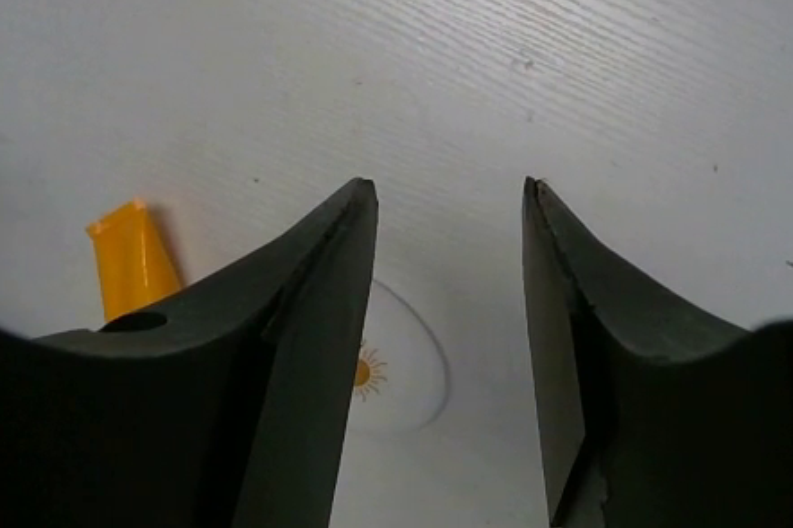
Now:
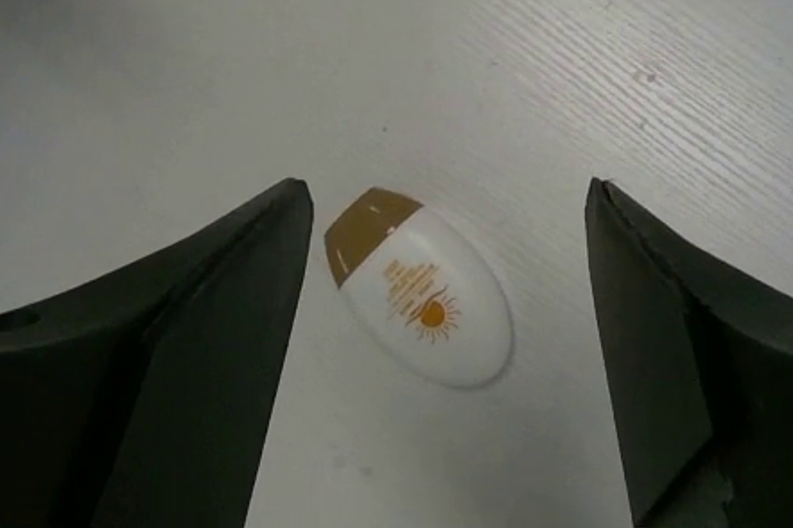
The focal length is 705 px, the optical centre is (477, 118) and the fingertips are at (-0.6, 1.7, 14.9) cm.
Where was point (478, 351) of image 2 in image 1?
[413, 394]
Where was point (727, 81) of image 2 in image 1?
[607, 54]
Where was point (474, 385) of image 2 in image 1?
[418, 425]
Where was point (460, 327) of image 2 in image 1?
[388, 377]
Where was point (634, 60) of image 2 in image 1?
[507, 49]
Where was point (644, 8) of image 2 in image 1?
out of view
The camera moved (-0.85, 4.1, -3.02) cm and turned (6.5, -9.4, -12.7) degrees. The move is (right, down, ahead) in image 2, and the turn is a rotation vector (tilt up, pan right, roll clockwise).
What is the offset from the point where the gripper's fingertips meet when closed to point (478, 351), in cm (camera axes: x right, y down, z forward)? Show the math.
Same point in image 1: (413, 394)
Lens distortion: small
Without the rotation = (413, 394) rotated by (-6.5, 9.4, 12.7) degrees = (457, 478)
Disparity in y = 478 - 351 = 127 px
Pixels from centre = 478 - 118 = 360 px
Depth = (focal length * move down - pixels from centre * move ahead) / disparity = (705 * 4.1 - 360 * (-3.02)) / 127 = (2890.5 - (-1087.2)) / 127 = 3977.7 / 127 = 31.3 cm
Right of the camera = (x - centre x) * depth / focal length = (478 - 477) * 31.3 / 705 = 0.0 cm
Down from the camera = (y - centre y) * depth / focal length = (351 - 118) * 31.3 / 705 = 10.3 cm
From the fingertips = (right, down, depth) - fingertips = (0.0, 10.3, 31.3) - (-0.6, 1.7, 14.9) = (0.6, 8.6, 16.4) cm
Between the fingers? no
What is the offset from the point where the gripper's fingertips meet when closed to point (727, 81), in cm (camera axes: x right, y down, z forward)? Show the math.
Same point in image 1: (607, 54)
Lens distortion: small
Without the rotation = (607, 54) rotated by (-6.5, 9.4, 12.7) degrees = (733, 177)
Disparity in y = 177 - 81 = 96 px
Pixels from centre = 177 - 118 = 59 px
Depth = (focal length * move down - pixels from centre * move ahead) / disparity = (705 * 4.1 - 59 * (-3.02)) / 96 = (2890.5 - (-178.18)) / 96 = 3068.68 / 96 = 32.0 cm
Right of the camera = (x - centre x) * depth / focal length = (727 - 477) * 32.0 / 705 = 11.3 cm
Down from the camera = (y - centre y) * depth / focal length = (81 - 118) * 32.0 / 705 = -1.7 cm
From the fingertips = (right, down, depth) - fingertips = (11.3, -1.7, 32.0) - (-0.6, 1.7, 14.9) = (11.9, -3.4, 17.1) cm
Between the fingers? no
